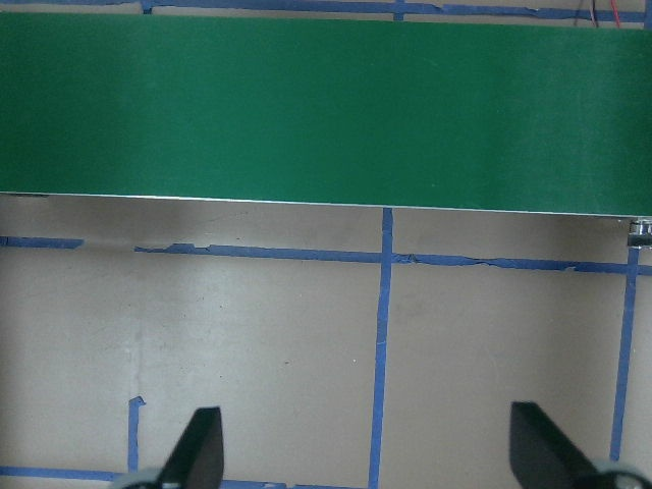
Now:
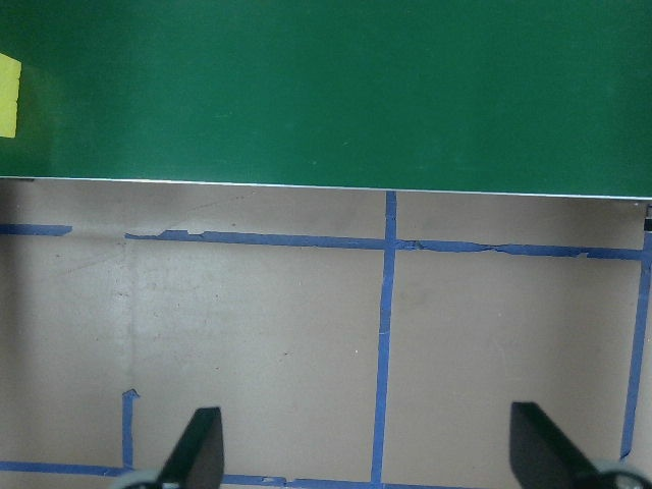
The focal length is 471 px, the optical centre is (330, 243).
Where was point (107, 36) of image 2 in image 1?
[122, 62]
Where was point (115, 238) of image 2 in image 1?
[124, 251]
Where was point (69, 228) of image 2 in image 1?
[81, 241]
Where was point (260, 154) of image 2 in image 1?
[264, 173]
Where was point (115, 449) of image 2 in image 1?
[121, 455]
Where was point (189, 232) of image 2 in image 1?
[196, 246]
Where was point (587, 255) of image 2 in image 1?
[574, 268]
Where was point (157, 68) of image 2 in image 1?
[168, 92]
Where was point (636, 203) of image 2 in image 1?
[619, 220]
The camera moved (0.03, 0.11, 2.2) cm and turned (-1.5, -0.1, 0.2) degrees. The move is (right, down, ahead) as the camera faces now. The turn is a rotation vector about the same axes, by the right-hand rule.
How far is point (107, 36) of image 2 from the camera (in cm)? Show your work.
Match in image 1: (122, 62)
Lens distortion: small
Corrected for the turn = (122, 62) rotated by (1.5, 0.1, -0.2) degrees = (120, 49)
Shift in x = 120 − 107 = 13 px
Pixels from centre = 120 − 330 = -210 px
Depth = (focal length × move right − pixels from centre × move ahead) ÷ shift = (471 × 0.03 − (-210) × 2.2) ÷ 13 = (14.13 − (-462)) ÷ 13 = 476.13 ÷ 13 = 36.6 cm
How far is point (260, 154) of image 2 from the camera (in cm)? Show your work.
Match in image 1: (264, 173)
Lens distortion: small
Corrected for the turn = (264, 173) rotated by (1.5, 0.1, -0.2) degrees = (264, 161)
Shift in y = 161 − 154 = 7 px, too small to triangulate
Estimated depth ≈ 36.5 cm
